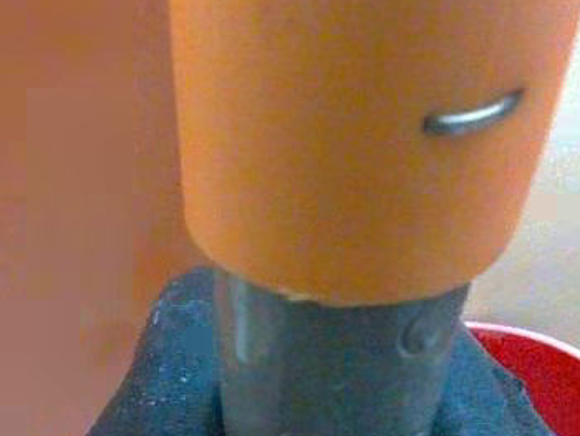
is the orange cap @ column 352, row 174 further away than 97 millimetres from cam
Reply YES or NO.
NO
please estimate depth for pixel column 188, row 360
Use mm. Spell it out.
Sixty-seven millimetres
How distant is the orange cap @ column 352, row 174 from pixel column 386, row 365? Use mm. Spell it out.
Seventeen millimetres
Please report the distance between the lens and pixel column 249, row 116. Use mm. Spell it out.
Forty-nine millimetres
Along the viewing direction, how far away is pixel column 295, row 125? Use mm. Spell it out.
Forty-eight millimetres
